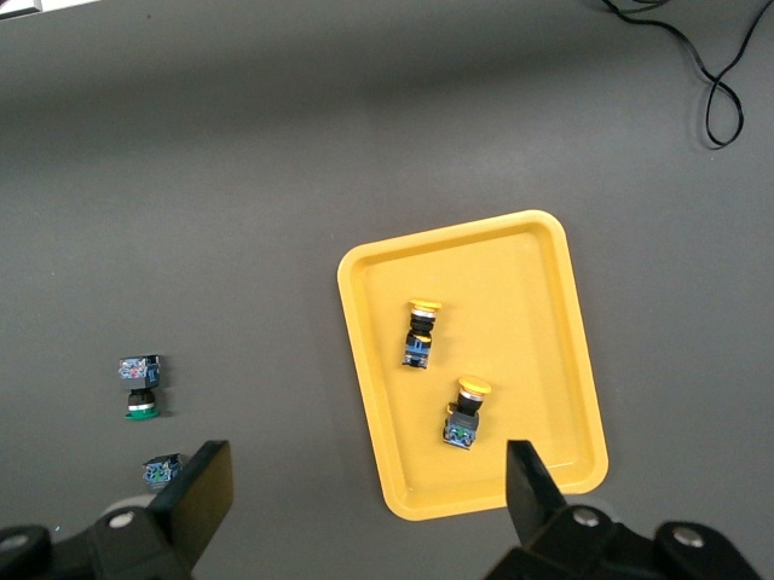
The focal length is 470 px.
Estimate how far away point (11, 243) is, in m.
0.619
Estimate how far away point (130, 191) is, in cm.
60.2
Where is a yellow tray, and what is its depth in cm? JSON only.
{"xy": [509, 325], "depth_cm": 56.5}
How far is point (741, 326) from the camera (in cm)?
54.3
